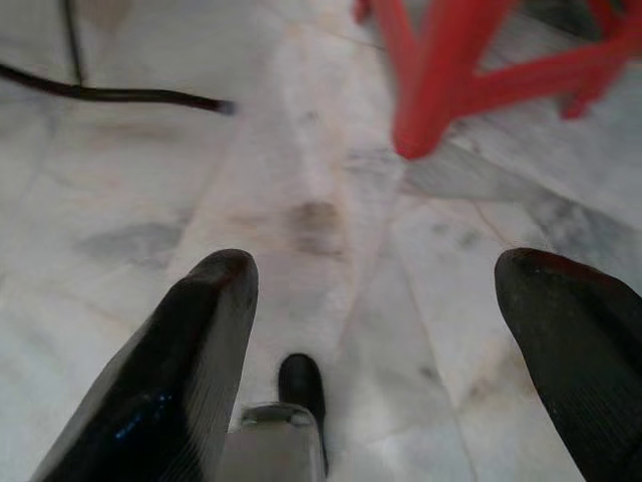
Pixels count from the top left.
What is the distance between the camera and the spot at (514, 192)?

The camera is 69.2 cm from the spot at (514, 192).

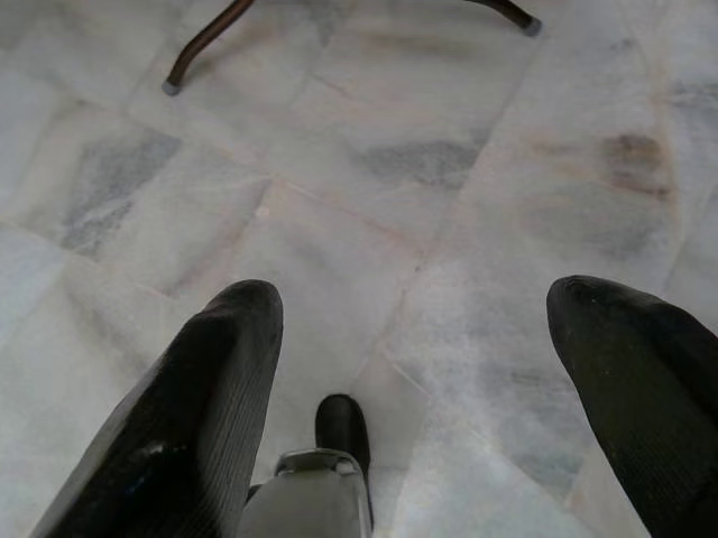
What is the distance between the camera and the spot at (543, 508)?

The camera is 60.4 cm from the spot at (543, 508).

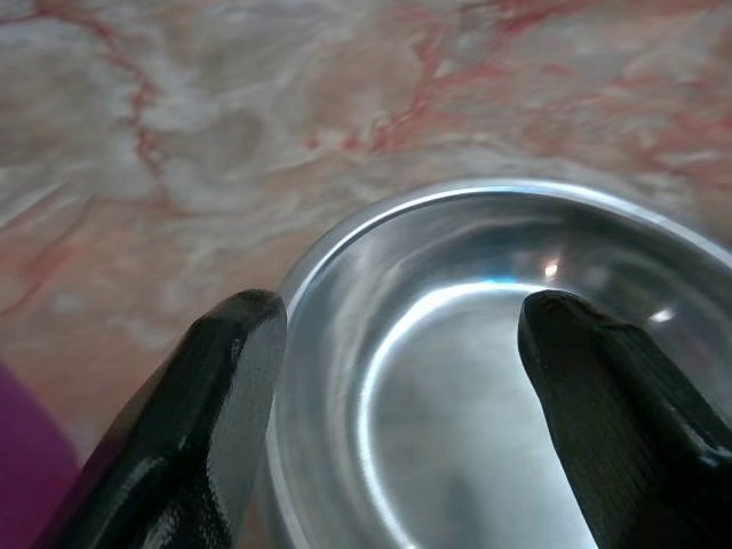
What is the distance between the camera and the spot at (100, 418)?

The camera is 17.1 cm from the spot at (100, 418).

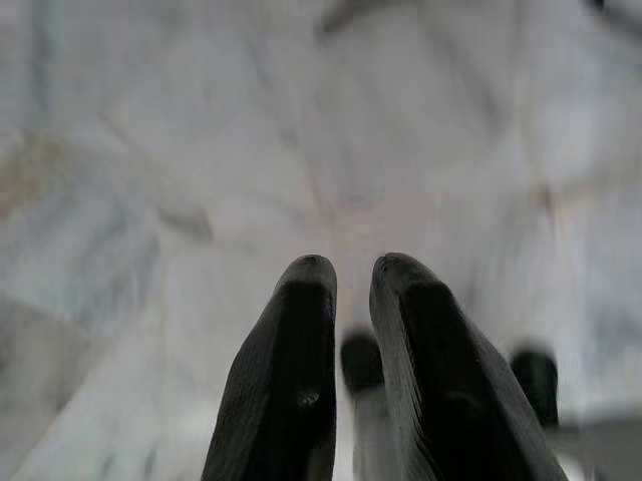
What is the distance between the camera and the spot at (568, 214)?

The camera is 68.9 cm from the spot at (568, 214).

